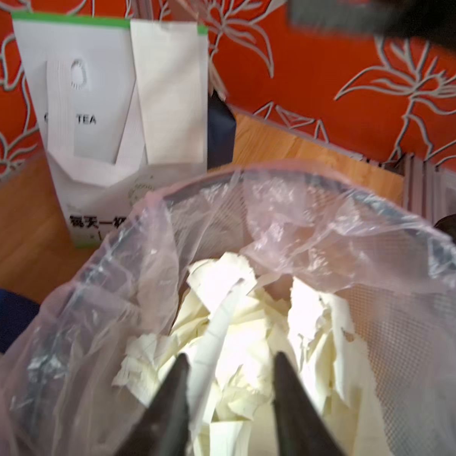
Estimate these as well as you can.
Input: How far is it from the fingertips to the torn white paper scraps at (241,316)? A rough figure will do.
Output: Roughly 13 centimetres.
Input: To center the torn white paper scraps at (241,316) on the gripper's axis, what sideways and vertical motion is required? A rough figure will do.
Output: Right: 1 centimetre, down: 8 centimetres.
